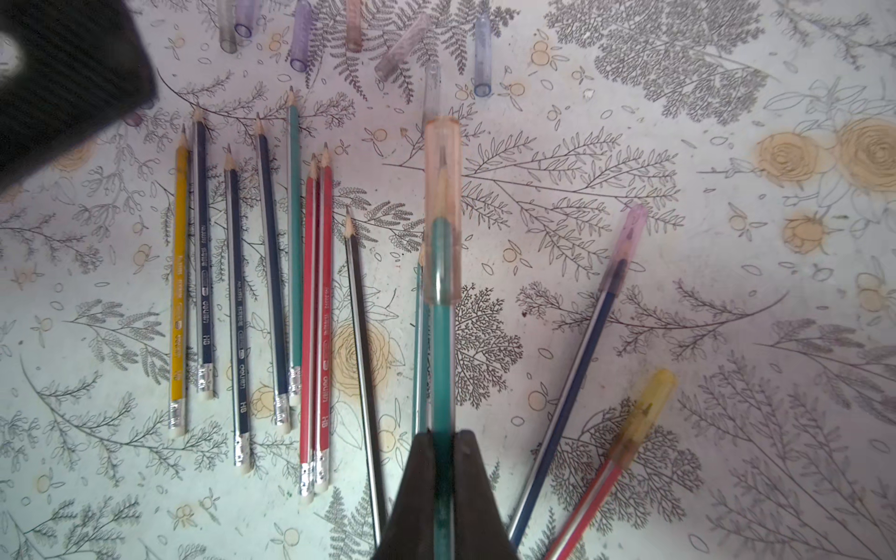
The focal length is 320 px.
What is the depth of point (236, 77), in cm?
22.0
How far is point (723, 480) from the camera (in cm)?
14.5
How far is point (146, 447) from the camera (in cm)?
18.1
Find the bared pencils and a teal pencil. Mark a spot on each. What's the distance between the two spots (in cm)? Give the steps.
Bared pencils: at (271, 291), depth: about 18.1 cm
Teal pencil: at (442, 363), depth: about 9.4 cm
Offset in the image plane: about 10.0 cm
Depth offset = 18.1 - 9.4 = 8.7 cm
Straight-line distance = sqrt(offset in the image plane^2 + depth offset^2) = sqrt(10.0^2 + 8.7^2) = 13.3 cm
